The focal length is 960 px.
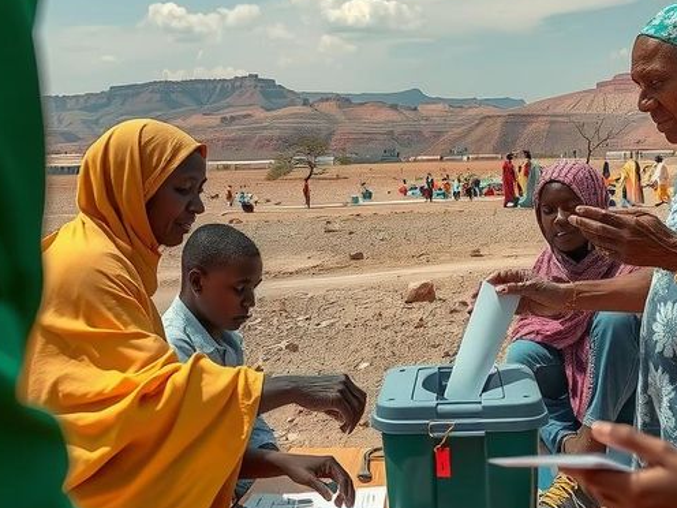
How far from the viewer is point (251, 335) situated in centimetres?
941

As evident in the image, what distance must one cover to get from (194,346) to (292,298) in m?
7.42

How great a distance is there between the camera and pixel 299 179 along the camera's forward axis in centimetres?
4503

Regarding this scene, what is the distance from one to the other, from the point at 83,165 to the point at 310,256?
12571 millimetres

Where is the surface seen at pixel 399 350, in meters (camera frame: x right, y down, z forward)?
(0.54, 0.85, 8.45)

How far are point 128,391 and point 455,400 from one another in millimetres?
1015

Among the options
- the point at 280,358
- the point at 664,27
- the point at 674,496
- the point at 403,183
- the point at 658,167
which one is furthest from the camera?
the point at 403,183

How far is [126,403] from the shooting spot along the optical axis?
2815 mm

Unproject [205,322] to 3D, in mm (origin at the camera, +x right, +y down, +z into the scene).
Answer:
(-498, 261, 3702)

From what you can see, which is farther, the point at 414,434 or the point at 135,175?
the point at 135,175

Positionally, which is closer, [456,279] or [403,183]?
[456,279]

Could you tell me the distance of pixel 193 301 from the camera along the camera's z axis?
370 centimetres

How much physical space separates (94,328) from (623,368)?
2.50 meters

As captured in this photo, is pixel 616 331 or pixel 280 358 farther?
pixel 280 358

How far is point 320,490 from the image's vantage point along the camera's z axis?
3.00 meters

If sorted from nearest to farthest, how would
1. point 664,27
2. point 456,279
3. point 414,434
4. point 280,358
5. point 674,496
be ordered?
point 674,496 → point 414,434 → point 664,27 → point 280,358 → point 456,279

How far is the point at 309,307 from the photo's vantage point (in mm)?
10430

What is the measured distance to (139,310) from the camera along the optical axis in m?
3.02

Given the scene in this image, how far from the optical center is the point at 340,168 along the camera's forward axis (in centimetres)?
5979

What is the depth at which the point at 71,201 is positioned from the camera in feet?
104

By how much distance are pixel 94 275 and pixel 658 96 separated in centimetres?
181

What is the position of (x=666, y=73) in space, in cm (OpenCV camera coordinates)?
(99, -55, 280)

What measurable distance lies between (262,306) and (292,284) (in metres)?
2.02
